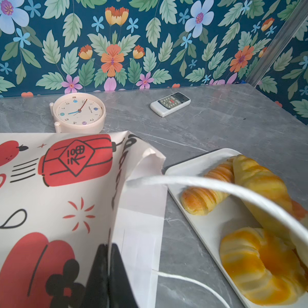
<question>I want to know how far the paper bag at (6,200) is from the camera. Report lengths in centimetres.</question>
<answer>12.6cm</answer>
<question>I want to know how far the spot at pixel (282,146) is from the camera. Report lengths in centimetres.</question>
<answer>55.6cm</answer>
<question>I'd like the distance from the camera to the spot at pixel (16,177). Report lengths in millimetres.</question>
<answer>141mm</answer>
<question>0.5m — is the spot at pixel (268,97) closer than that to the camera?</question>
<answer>No</answer>
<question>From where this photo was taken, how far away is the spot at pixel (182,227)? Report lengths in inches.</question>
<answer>12.3in</answer>
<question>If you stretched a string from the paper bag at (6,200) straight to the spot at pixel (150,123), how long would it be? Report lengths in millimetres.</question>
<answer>382mm</answer>
